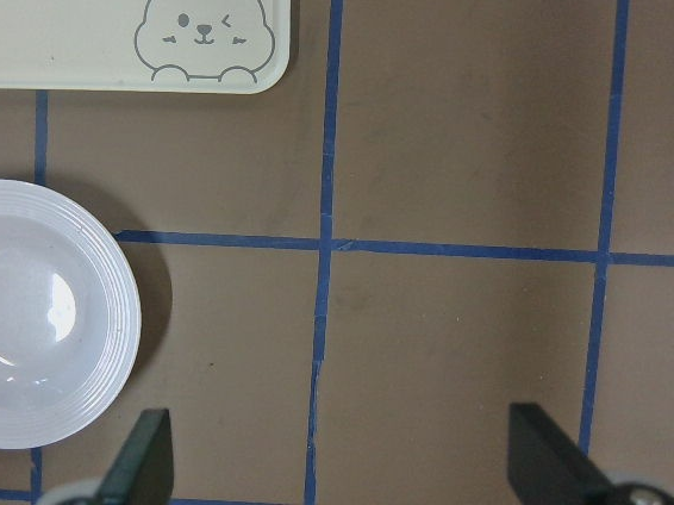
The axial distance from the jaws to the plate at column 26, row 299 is 315 millimetres.
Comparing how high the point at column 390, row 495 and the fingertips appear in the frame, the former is lower.
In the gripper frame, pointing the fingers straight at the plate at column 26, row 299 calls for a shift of 246 millimetres to the left and 41 millimetres down.
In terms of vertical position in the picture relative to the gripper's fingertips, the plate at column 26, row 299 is further up.
